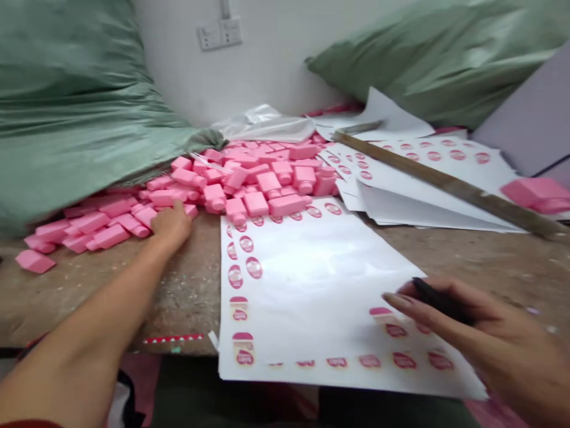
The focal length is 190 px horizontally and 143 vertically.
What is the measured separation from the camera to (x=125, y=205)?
1.147ft

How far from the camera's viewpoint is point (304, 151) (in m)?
0.576

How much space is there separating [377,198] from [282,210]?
0.192m

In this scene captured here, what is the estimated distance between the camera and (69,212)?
0.995 feet

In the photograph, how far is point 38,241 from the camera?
25.5 centimetres

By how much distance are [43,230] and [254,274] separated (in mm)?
466

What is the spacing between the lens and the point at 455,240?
430 mm

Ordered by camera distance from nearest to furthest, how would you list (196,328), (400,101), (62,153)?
(196,328) < (62,153) < (400,101)

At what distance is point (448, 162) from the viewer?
618mm

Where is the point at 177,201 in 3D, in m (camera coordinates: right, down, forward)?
(-0.218, -0.035, 0.342)

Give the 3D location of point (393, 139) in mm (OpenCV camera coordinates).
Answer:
(299, -295, 709)

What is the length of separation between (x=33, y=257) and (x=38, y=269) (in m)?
0.035

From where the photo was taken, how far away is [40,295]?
0.211m

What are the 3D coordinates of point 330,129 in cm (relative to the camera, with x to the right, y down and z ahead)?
(14.8, -40.0, 77.2)

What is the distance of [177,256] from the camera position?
12.33 inches

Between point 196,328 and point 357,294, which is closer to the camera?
point 196,328

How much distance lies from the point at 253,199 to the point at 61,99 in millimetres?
712

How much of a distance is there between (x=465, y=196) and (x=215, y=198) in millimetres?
473

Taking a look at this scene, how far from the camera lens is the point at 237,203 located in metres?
0.407

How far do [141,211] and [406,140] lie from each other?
30.78 inches

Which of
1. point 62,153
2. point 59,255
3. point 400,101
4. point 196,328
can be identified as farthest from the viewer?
point 400,101

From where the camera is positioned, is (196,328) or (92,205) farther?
(92,205)

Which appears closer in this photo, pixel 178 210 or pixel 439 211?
pixel 178 210
